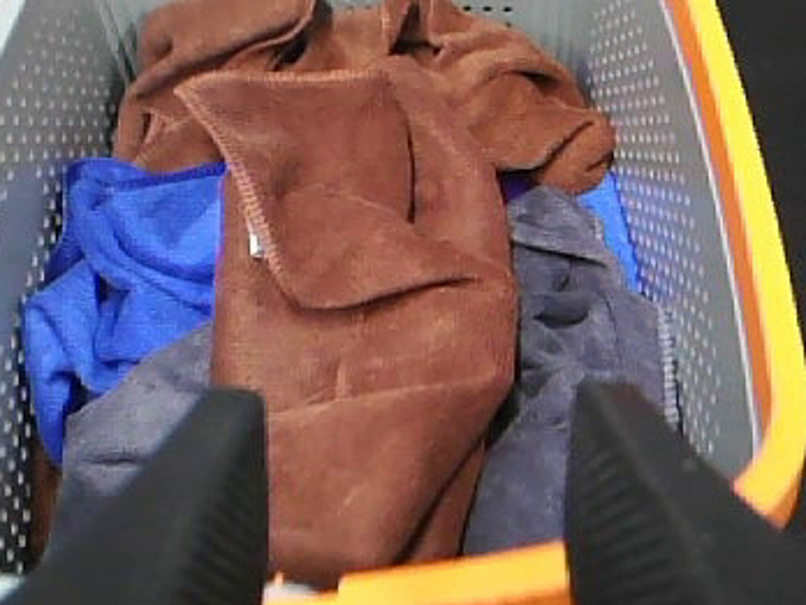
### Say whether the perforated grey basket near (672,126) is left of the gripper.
Nope.

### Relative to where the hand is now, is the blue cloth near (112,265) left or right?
My answer: left.

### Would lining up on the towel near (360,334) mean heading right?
Nope.

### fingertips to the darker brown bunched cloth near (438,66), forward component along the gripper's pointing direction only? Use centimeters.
That'd be 42.8 centimeters.

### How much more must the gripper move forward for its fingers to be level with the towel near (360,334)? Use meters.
0.272 meters more.

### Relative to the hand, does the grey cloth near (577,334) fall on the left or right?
Right, judging by the image.

